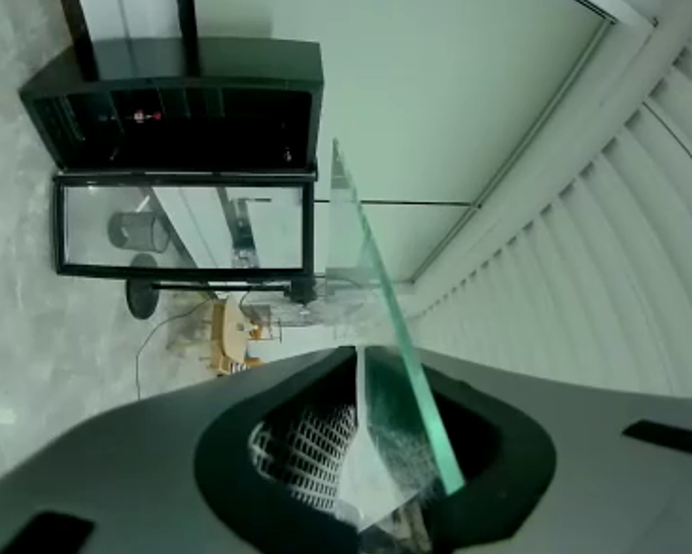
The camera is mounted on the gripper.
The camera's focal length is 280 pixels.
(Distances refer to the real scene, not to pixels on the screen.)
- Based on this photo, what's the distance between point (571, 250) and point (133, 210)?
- That's roughly 109.9 inches.
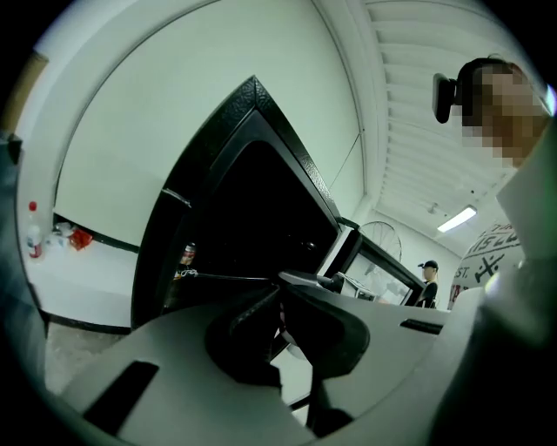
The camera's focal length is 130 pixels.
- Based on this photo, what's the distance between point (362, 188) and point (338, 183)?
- That's roughly 52.8 inches.
